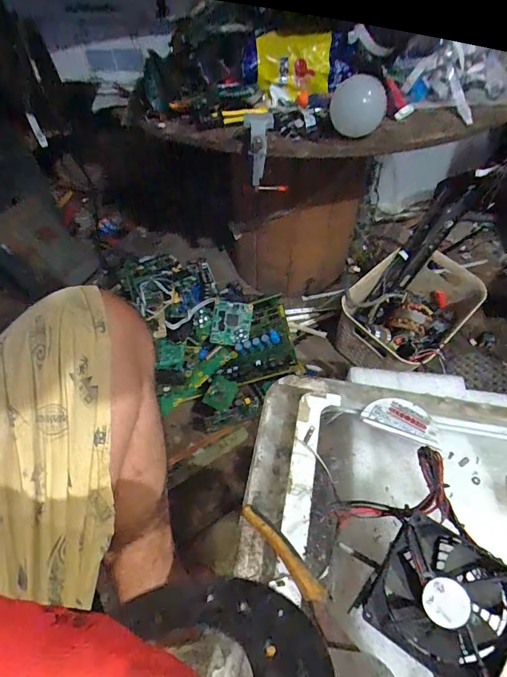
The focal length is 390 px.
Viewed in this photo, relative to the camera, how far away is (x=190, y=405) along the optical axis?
80.7 cm

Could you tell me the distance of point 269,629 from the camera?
0.243 m

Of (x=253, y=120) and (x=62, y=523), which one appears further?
(x=253, y=120)

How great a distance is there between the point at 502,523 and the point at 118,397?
38.2cm

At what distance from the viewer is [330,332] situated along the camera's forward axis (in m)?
0.899

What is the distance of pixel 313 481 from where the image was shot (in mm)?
395

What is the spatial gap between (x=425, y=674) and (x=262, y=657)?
166 millimetres

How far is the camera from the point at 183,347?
0.837 m

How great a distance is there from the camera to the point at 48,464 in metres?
0.306

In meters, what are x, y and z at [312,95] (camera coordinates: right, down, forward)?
(0.083, -0.341, 0.549)

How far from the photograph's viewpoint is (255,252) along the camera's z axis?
0.933 m

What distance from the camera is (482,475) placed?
39.8 centimetres

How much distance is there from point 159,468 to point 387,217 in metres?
1.016

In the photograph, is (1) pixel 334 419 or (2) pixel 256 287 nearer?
(1) pixel 334 419

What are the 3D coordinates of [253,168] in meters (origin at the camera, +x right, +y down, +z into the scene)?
(0.000, -0.214, 0.490)

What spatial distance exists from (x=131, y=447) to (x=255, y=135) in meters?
0.379

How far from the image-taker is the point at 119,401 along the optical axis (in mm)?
364

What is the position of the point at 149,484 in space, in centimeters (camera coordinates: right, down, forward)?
(-11.1, 15.6, 41.6)

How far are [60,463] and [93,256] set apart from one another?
0.903 m

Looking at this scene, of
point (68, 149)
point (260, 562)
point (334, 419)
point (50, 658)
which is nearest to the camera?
point (50, 658)

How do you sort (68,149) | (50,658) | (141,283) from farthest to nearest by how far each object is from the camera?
(68,149) → (141,283) → (50,658)

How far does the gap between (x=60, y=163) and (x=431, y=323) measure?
1.048 metres

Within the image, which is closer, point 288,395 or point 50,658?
point 50,658
